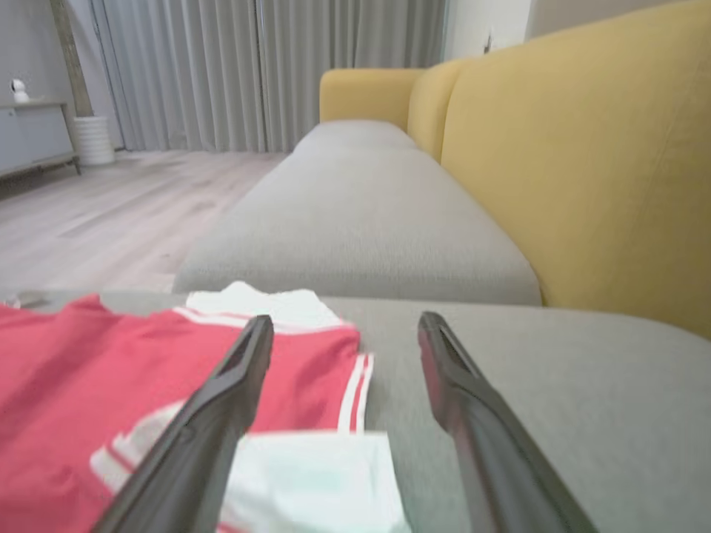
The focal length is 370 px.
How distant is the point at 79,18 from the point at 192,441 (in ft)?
13.581

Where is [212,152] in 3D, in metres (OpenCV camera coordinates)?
(-1.311, -1.035, 3.377)

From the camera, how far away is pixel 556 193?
56.5cm

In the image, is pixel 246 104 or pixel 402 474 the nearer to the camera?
pixel 402 474

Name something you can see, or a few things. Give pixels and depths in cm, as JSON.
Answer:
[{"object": "yellow sofa backrest", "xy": [606, 149], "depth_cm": 46.4}, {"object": "folded sleeve", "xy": [310, 474], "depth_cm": 16.4}]

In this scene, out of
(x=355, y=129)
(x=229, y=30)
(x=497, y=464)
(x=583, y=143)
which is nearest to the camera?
(x=497, y=464)

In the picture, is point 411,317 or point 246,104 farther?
point 246,104

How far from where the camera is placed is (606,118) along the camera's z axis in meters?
0.472

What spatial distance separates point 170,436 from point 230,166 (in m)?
3.011

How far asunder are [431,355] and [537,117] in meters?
0.699

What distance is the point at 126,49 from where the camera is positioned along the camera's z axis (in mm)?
3160

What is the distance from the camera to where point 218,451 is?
0.220 ft

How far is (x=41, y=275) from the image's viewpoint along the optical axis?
1.162 metres

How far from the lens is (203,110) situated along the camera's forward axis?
3.357 meters

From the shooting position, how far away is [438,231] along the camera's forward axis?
0.597 metres

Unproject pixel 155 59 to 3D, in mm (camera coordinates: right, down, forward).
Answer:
(-1729, -1786, 3189)

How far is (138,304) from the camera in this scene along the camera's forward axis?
345 mm

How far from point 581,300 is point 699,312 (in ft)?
0.405
